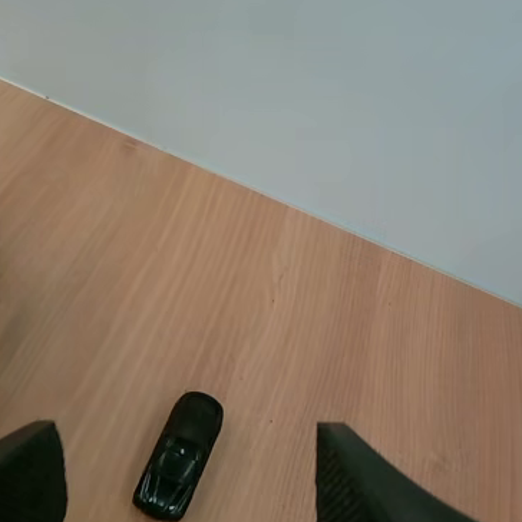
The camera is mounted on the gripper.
measured distance the table at pixel (393, 376) to the car at pixel (179, 476): 169 millimetres.
estimated width of the car at pixel (179, 476): 27 millimetres.
the car at pixel (179, 476) longest dimension: 67 millimetres.
lens-to-car at pixel (179, 476) distance: 274 millimetres.
